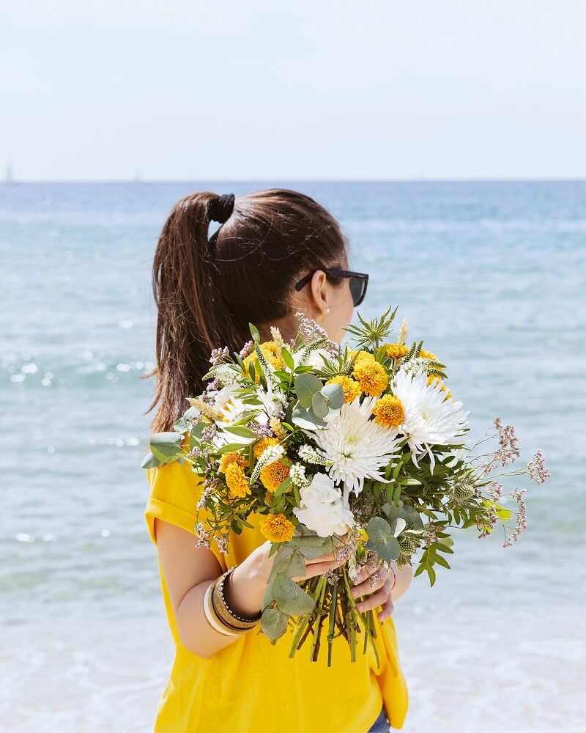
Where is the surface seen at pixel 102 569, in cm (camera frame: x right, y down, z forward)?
(-116, 124, 511)

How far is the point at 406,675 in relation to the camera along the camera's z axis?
3.99 meters

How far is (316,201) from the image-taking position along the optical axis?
201cm

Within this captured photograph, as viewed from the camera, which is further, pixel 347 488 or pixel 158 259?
pixel 158 259

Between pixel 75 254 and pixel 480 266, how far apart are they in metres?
10.5

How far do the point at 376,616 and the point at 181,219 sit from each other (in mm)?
965

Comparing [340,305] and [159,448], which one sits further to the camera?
[340,305]

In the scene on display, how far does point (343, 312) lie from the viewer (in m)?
1.98

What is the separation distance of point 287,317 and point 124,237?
2644cm

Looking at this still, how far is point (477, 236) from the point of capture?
26.6 m

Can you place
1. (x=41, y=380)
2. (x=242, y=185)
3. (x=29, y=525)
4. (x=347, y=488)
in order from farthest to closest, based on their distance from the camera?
(x=242, y=185)
(x=41, y=380)
(x=29, y=525)
(x=347, y=488)

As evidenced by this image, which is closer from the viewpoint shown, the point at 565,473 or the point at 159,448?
the point at 159,448

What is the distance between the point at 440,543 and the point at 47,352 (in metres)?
10.2

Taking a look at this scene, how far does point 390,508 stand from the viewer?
1360mm

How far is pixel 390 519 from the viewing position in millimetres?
1360

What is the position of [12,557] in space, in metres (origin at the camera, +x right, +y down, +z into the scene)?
(-1.77, 1.20, 5.25)

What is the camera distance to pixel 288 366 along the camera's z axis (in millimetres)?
1401

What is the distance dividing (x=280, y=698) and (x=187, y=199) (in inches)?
42.6

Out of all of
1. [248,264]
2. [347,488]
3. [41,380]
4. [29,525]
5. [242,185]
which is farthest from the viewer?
[242,185]

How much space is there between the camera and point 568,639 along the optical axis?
4230 mm

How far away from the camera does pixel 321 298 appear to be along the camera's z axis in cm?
190

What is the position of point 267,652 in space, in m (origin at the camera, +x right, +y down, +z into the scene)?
(-0.05, 0.57, 1.67)

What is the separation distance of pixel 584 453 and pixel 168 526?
590 cm
